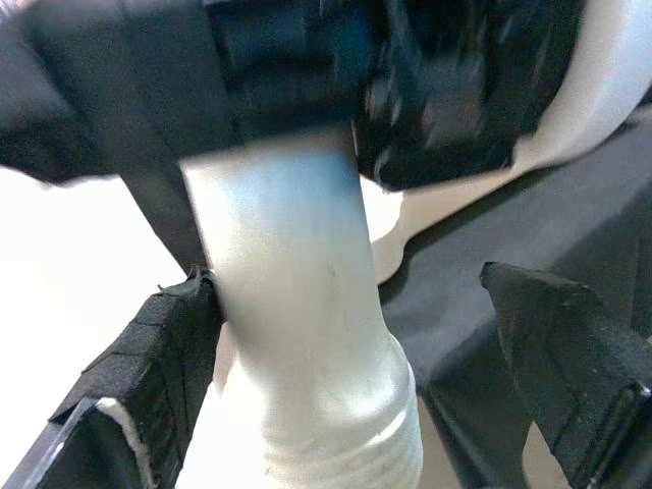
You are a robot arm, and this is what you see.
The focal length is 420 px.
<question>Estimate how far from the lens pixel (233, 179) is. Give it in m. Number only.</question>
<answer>0.075</answer>
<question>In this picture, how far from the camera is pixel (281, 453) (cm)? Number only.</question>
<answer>10.0</answer>
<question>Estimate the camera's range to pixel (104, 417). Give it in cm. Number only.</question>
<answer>5.7</answer>
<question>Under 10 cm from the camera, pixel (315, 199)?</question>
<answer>yes</answer>
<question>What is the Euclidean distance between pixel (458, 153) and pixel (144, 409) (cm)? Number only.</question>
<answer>6.5</answer>
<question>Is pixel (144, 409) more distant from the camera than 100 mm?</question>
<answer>no</answer>
